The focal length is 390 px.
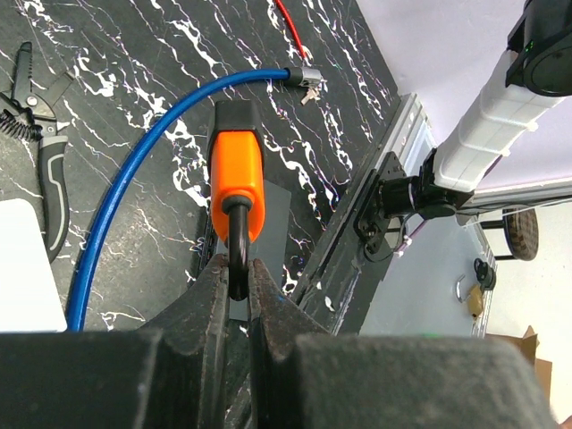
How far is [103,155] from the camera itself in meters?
0.33

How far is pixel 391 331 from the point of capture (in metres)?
0.67

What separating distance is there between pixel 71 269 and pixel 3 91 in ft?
0.48

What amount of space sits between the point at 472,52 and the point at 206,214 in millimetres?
614

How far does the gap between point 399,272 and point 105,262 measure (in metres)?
0.53

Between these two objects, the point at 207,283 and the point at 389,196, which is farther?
the point at 389,196

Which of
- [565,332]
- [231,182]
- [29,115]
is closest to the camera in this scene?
[231,182]

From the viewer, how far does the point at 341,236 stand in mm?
592

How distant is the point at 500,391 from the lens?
33 mm

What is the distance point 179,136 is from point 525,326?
8.566 ft

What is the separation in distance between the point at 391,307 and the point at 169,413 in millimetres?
671

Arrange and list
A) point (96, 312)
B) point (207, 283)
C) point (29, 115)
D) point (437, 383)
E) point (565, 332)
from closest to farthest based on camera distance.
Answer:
point (437, 383) → point (207, 283) → point (29, 115) → point (96, 312) → point (565, 332)

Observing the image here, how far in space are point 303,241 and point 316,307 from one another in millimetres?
91

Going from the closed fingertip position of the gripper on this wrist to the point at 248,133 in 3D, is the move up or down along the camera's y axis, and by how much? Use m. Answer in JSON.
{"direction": "up", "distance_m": 0.049}

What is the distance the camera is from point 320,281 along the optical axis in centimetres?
54.3

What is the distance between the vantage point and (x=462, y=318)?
2.951ft

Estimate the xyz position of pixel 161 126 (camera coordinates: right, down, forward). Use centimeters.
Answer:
(-12.1, -8.5, 36.5)

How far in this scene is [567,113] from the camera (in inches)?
30.11

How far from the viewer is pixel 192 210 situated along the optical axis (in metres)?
0.39

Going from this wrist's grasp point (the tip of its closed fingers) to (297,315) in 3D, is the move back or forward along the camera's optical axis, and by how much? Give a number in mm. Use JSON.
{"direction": "back", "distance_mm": 59}

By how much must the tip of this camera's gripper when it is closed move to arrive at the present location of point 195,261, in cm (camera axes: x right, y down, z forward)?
(-7.5, 2.9, 24.0)

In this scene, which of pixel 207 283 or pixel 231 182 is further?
pixel 231 182

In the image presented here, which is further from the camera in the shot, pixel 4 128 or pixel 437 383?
pixel 4 128

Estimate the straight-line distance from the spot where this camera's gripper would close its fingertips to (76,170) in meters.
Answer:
0.23

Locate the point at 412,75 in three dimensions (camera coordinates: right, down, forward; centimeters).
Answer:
(25.3, -28.1, 81.3)

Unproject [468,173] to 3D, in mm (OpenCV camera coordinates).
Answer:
(235, -53, 528)

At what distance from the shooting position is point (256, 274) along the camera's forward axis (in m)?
0.12
